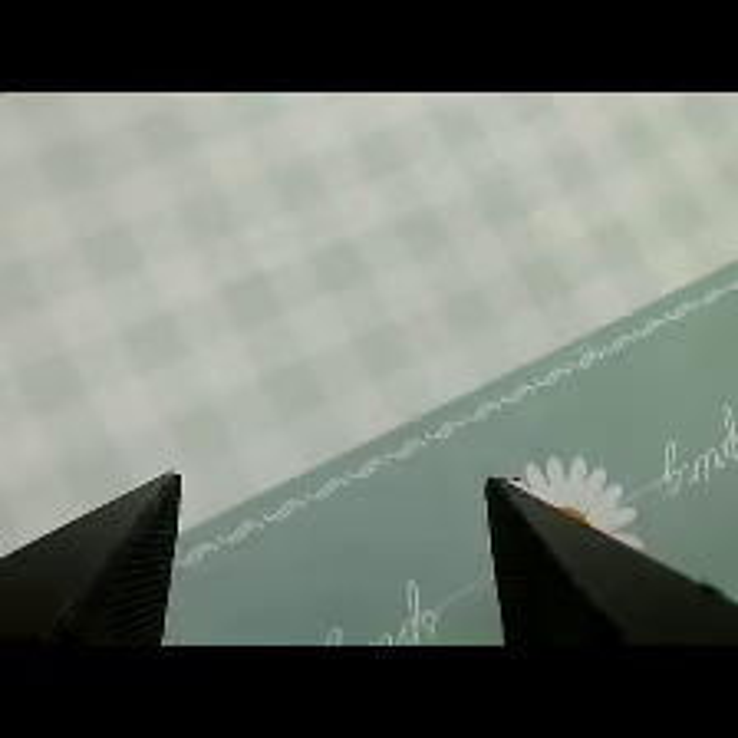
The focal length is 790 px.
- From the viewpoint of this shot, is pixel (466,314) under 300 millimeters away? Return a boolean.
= False
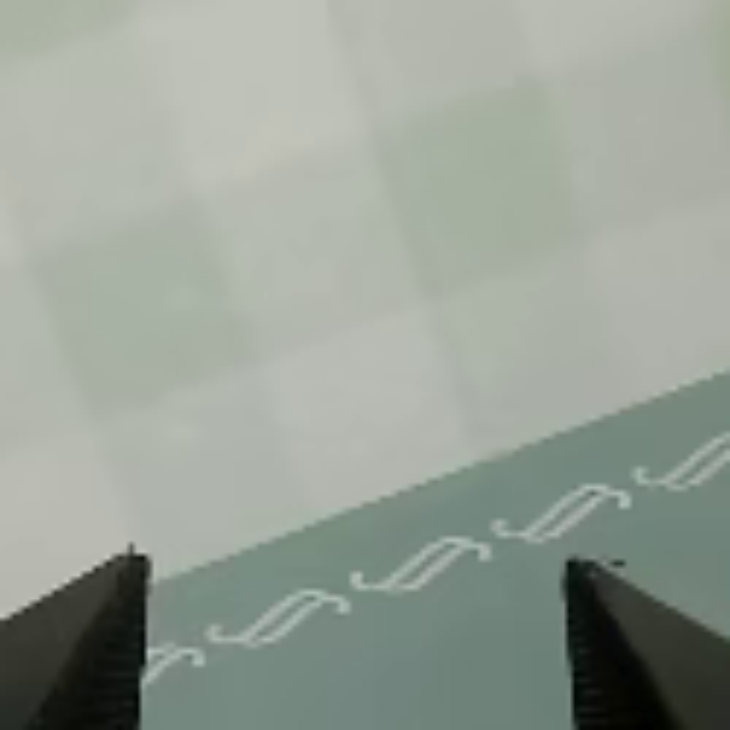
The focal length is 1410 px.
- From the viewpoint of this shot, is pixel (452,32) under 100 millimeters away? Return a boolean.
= False
